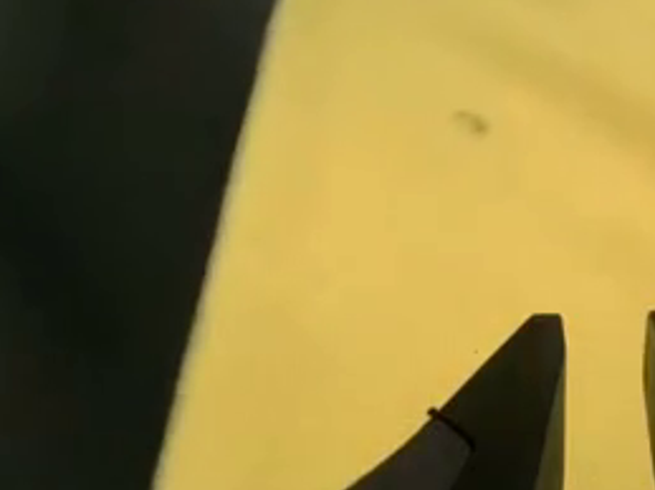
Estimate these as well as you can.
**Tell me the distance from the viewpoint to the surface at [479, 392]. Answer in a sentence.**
The camera sees the surface at [479, 392] at a depth of 0.079 metres.

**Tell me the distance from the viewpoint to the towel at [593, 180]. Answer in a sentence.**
The camera sees the towel at [593, 180] at a depth of 0.222 metres.

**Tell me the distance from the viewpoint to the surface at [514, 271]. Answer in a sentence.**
The camera sees the surface at [514, 271] at a depth of 0.211 metres.

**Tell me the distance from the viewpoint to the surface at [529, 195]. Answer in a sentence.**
The camera sees the surface at [529, 195] at a depth of 0.225 metres.

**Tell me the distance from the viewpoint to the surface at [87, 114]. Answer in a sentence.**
The camera sees the surface at [87, 114] at a depth of 0.299 metres.

